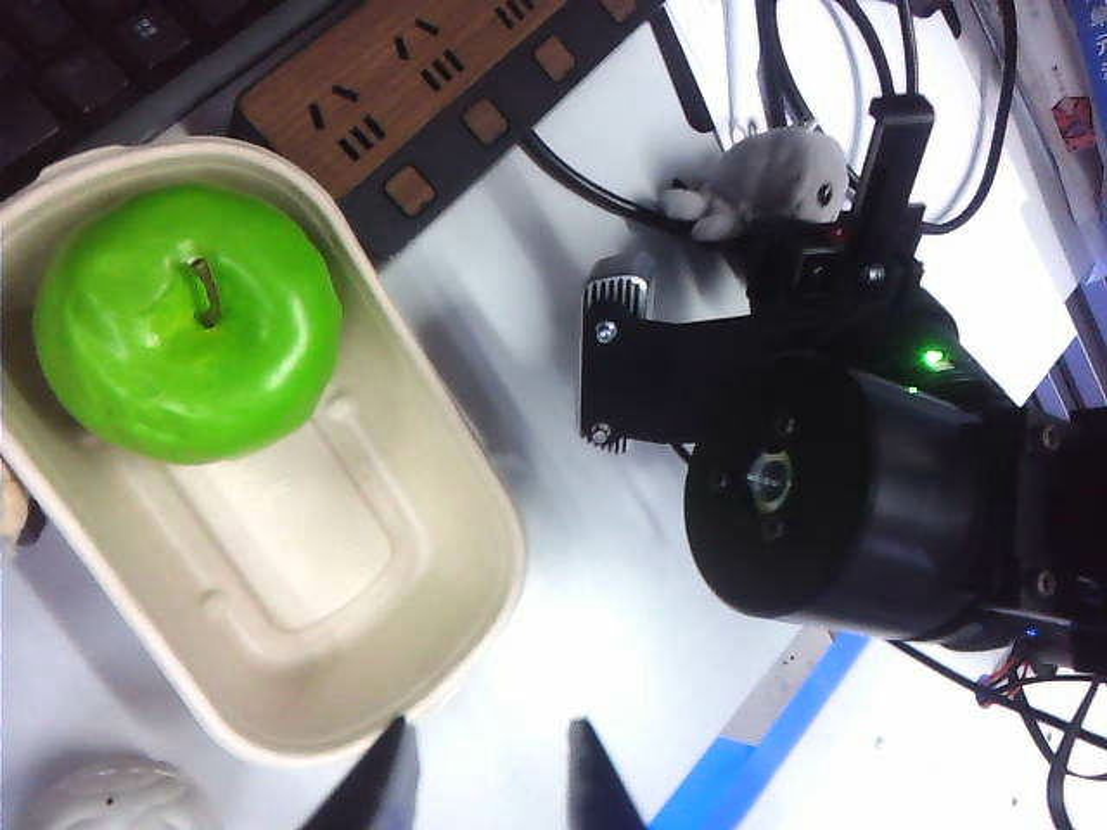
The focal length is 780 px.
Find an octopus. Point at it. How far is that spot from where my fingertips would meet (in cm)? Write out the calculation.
Where the fingertips would meet: at (491, 731), depth ≈ 9.5 cm
Octopus: at (770, 173), depth ≈ 32.6 cm
Forward = object depth − fingertip depth = 32.6 − 9.5 = 23.1 cm
Right of the fingertips ≈ 9.3 cm
Down from the fingertips ≈ -13.9 cm
Distance = √(forward² + right² + down²) = √(23.1² + 9.3² + (-13.9)²) = 28.5 cm
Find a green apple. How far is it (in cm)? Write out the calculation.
Position in the image: (182, 319)
Edges: (144, 195), (231, 456)
Span in the image = √((231 − 144)² + (456 − 195)²) = 275 px
True span ≈ 7.3 cm
Distance = focal length × true span / span in the image = 780 × 7.3 / 275 = 20.7 cm
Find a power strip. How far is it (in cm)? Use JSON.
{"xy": [407, 89], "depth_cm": 28.2}
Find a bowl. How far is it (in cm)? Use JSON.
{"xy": [469, 573], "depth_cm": 28.2}
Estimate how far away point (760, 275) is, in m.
0.28
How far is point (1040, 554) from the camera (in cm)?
16.4
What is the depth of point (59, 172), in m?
0.21
